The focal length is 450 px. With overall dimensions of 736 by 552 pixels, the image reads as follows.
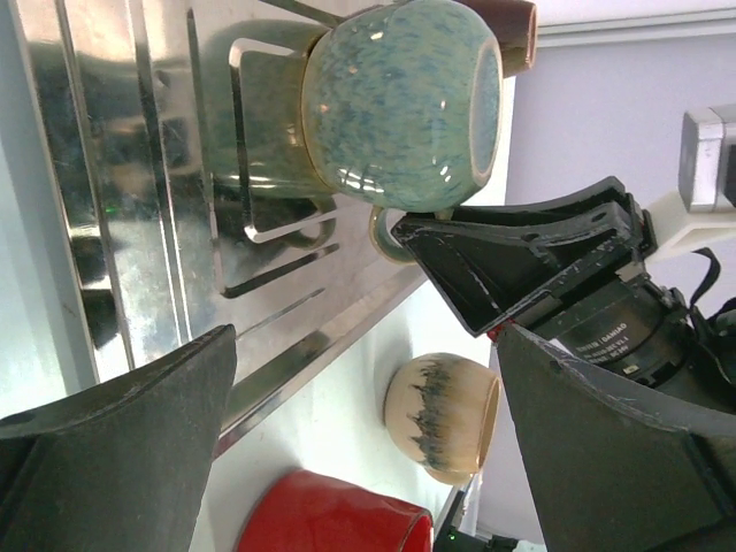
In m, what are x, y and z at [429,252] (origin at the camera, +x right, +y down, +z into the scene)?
(0.035, -0.012, 0.261)

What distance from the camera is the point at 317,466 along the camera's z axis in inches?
12.03

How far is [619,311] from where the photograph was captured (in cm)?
22.3

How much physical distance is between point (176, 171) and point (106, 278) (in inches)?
1.90

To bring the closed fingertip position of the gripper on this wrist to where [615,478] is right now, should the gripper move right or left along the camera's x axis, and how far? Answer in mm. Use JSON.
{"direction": "right", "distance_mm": 44}

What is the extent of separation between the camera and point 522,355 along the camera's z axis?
4.82 inches

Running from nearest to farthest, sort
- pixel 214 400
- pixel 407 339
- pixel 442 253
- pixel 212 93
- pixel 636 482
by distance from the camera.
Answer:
pixel 636 482 → pixel 214 400 → pixel 212 93 → pixel 442 253 → pixel 407 339

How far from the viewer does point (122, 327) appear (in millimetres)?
158

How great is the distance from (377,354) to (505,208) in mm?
165

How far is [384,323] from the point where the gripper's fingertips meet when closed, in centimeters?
22.7

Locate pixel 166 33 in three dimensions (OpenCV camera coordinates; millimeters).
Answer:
(-72, -84, 159)

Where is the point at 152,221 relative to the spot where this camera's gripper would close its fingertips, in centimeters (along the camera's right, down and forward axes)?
(-7.8, -3.6, 1.6)

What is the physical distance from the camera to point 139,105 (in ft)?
0.505

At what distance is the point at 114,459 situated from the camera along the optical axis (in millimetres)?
78

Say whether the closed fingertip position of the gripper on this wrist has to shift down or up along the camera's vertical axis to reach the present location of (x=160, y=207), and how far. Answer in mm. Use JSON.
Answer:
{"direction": "up", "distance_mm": 42}

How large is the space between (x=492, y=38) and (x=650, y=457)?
0.216 metres

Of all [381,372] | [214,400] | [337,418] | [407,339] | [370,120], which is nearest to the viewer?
[214,400]

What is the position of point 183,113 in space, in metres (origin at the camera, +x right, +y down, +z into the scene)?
(-0.070, -0.060, 0.170)

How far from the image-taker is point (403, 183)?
219 millimetres

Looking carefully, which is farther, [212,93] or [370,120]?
[370,120]

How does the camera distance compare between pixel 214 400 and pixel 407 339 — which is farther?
pixel 407 339

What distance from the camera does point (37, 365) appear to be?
13.7 centimetres

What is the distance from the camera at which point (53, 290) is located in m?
0.138

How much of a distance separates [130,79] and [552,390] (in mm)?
159

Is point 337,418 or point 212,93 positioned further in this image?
point 337,418

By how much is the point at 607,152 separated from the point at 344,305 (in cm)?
63.4

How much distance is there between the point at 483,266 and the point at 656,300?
8.9cm
